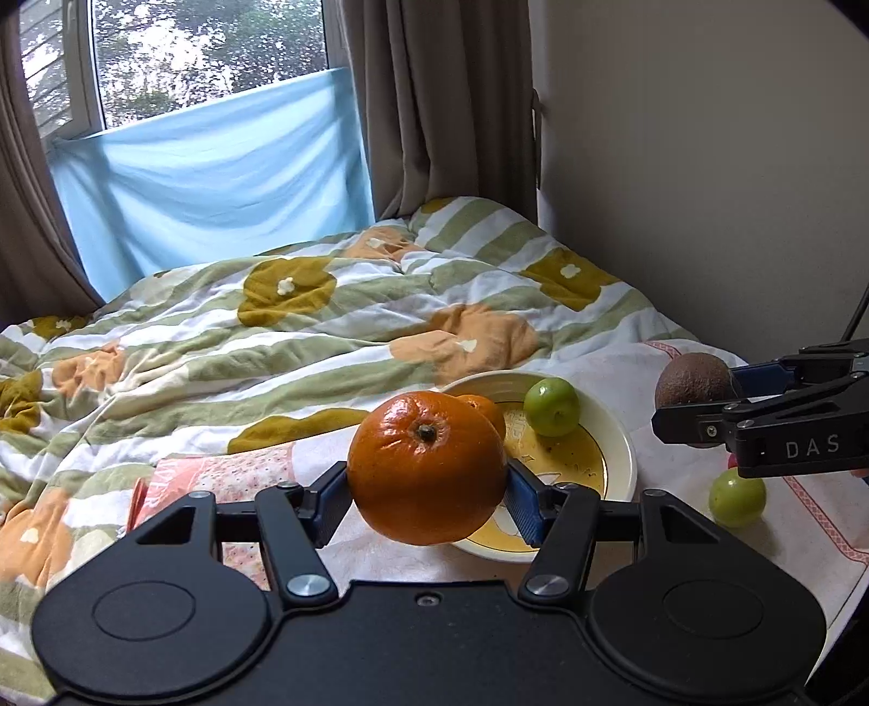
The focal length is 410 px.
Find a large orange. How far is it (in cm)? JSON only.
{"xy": [427, 468], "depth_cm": 11.9}
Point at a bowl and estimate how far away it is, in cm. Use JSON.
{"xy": [616, 451], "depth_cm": 32.3}
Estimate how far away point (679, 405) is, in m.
0.161
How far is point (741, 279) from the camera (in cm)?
71.9
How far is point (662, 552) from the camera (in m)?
0.066
